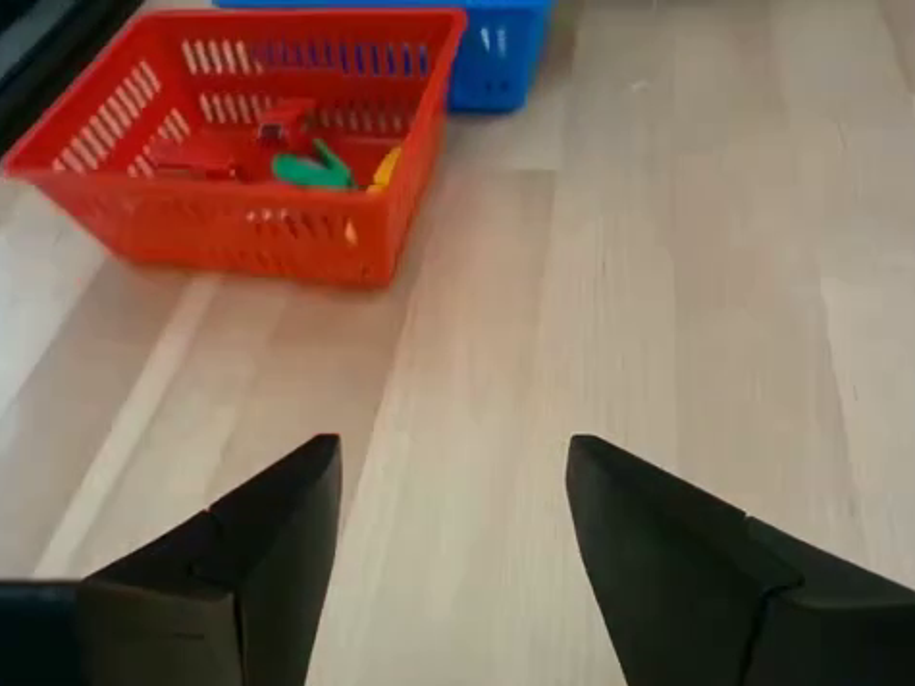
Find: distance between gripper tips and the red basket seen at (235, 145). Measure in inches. 9.6
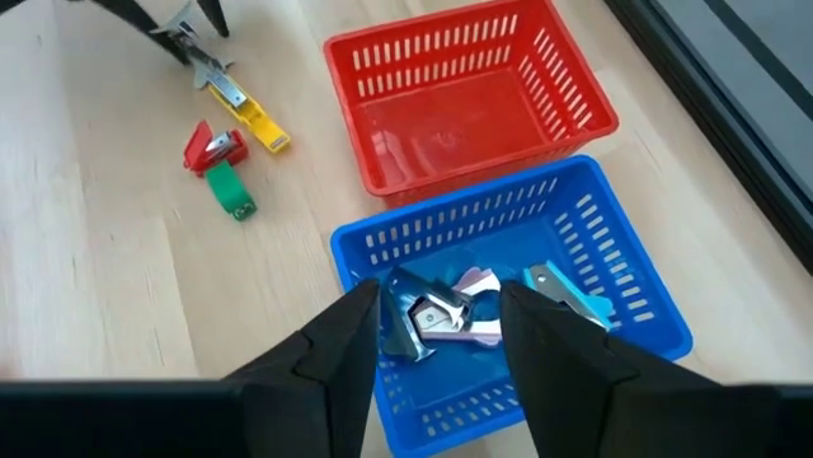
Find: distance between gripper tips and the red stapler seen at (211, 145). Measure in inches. 8.8
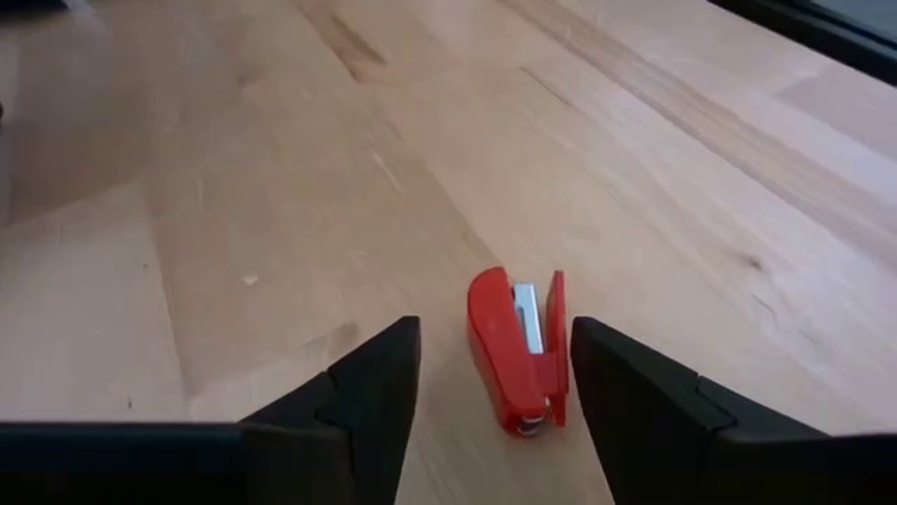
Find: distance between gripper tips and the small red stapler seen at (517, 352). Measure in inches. 0.3
